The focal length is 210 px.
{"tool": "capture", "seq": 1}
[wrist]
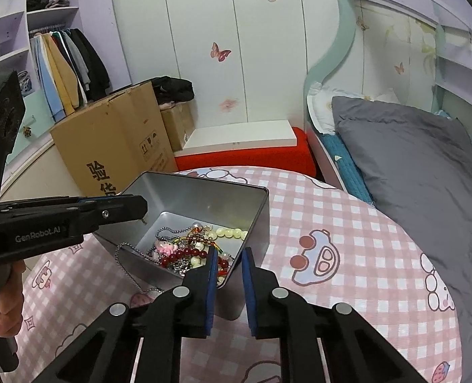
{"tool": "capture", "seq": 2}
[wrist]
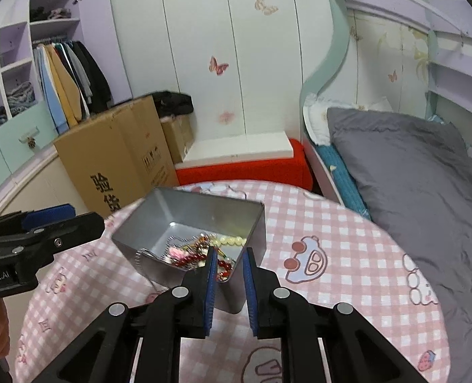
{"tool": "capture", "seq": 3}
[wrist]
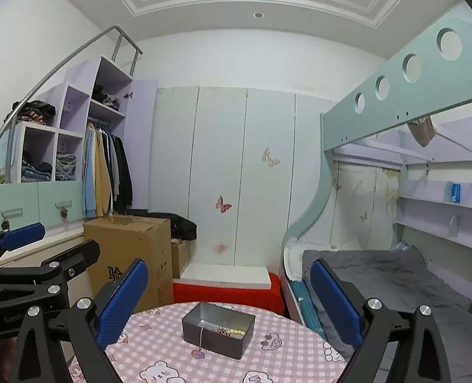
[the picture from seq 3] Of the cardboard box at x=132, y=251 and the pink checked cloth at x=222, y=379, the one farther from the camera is the cardboard box.
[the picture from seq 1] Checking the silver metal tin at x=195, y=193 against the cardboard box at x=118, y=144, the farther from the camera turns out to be the cardboard box.
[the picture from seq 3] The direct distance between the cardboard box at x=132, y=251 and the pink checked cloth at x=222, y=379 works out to 31.2 in.
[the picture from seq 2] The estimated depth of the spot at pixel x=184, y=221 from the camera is 10.8 in.
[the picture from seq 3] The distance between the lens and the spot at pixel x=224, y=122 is 61.6 in.
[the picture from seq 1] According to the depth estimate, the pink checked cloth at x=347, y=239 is 7.6 in from the camera.
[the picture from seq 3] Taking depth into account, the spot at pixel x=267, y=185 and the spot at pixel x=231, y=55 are 46.6 in apart.
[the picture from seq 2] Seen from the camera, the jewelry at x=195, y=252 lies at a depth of 9.0 in.
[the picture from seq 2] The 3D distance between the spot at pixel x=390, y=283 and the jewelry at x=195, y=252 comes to 8.9 in.
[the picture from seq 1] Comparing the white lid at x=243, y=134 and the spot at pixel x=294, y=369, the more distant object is the white lid at x=243, y=134.
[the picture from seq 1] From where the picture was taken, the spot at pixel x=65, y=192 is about 30.1 in away.
